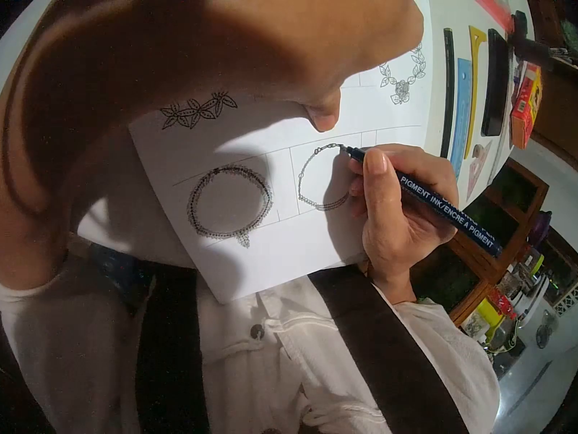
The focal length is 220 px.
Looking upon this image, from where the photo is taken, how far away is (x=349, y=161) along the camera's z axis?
154mm

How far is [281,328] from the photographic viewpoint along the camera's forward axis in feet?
0.589

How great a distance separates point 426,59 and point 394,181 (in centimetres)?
11.7

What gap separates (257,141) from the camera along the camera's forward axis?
5.05 inches

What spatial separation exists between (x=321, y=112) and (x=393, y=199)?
0.069 metres

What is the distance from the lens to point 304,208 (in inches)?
6.76

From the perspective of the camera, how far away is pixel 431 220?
0.127m

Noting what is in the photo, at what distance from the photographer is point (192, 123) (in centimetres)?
10.6

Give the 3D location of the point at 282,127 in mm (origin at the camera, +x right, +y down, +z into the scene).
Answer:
(-4, -55, 129)

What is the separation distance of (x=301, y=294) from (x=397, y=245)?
12.0cm

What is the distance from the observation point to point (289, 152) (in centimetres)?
14.1

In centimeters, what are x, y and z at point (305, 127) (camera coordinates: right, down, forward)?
(1.0, -5.7, 13.4)

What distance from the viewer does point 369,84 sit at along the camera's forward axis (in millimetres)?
129

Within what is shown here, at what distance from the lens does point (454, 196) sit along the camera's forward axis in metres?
0.111

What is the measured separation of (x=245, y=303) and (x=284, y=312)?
0.040 meters

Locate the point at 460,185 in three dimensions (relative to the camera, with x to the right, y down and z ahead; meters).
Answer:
(0.247, -0.045, 0.249)
